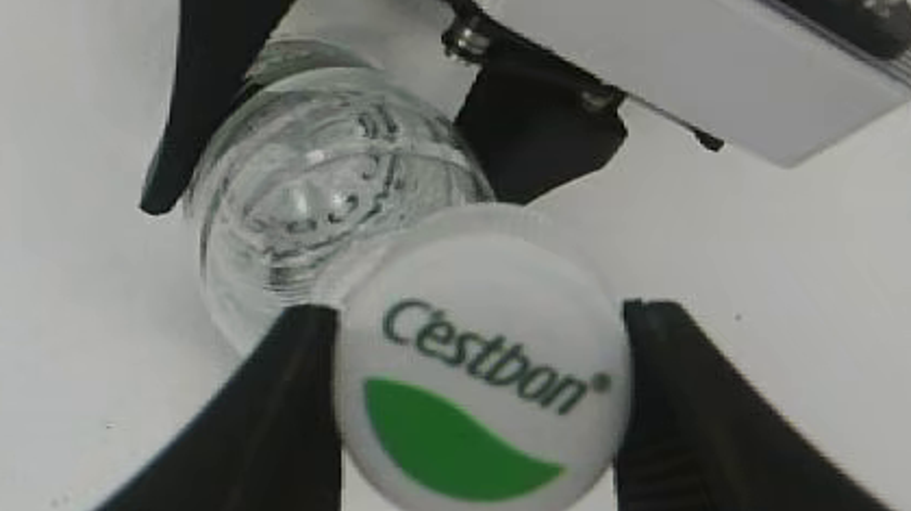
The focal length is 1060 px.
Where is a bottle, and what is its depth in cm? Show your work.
Position in the image: (327, 161)
Edges: (199, 236), (415, 98)
Size in pixels = sqrt((415 - 199)**2 + (236 - 98)**2) = 256 px
Actual size ~ 5.3 cm
Distance from the camera = focal length * actual size / size in pixels = 1060 * 5.3 / 256 = 21.9 cm
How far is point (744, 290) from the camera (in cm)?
38.7
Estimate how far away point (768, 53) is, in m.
0.15
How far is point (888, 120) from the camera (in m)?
0.40
